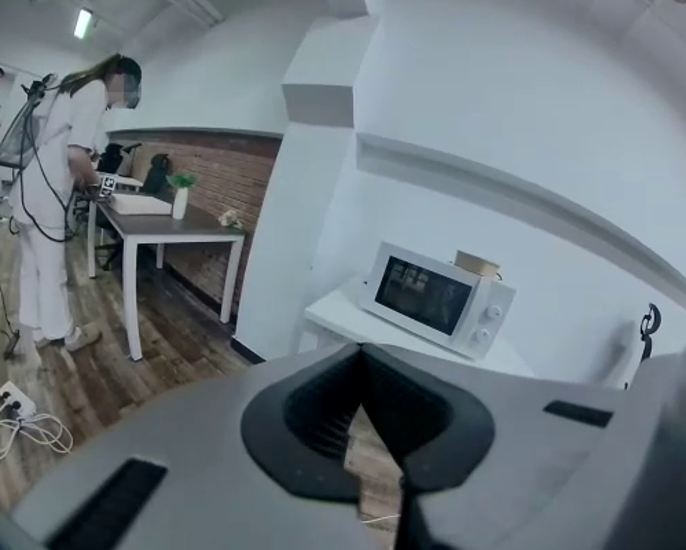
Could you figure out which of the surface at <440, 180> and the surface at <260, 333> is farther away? The surface at <260, 333>, by depth.
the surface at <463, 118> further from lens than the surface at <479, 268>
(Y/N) Y
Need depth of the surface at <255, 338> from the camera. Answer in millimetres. 1266 millimetres, roughly.
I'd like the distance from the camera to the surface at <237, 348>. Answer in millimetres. It's roughly 1333 millimetres from the lens.
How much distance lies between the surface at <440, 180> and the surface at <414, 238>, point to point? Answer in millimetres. approx 339 millimetres
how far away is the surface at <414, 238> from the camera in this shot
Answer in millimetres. Roughly 1029 millimetres from the viewpoint.
